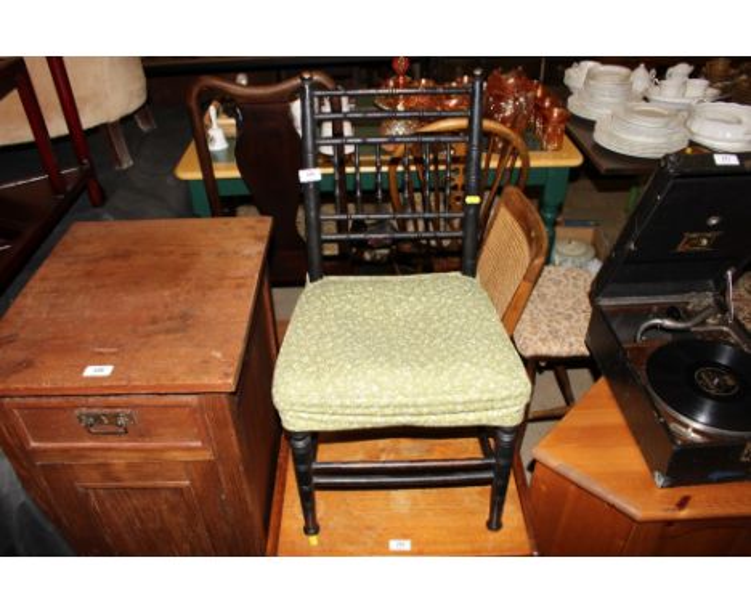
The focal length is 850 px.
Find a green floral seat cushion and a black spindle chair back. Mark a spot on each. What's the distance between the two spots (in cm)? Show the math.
Green floral seat cushion: pixel (398, 357), depth ~ 152.6 cm
Black spindle chair back: pixel (376, 161), depth ~ 176.1 cm
Difference across the image ~ 39.6 cm
Depth difference = 176.1 - 152.6 = 23.5 cm
Distance = sqrt(difference across the image**2 + depth difference**2) = sqrt(39.6**2 + 23.5**2) = 46.0 cm
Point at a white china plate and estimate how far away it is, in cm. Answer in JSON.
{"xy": [634, 145], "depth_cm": 214.9}
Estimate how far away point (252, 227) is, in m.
1.85
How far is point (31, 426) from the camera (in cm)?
152.0
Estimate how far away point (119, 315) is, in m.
1.60
